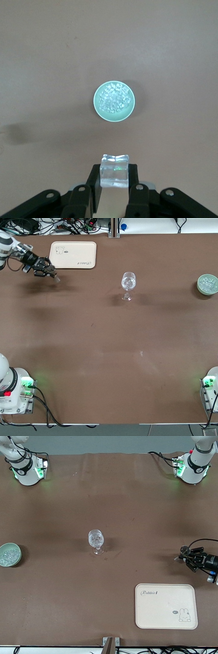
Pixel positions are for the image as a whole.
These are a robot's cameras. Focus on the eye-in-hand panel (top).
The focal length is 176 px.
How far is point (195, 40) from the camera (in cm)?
58.2
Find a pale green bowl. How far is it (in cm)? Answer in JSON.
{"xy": [99, 107], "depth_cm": 59.1}
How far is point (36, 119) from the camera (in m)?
0.638
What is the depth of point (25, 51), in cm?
59.1
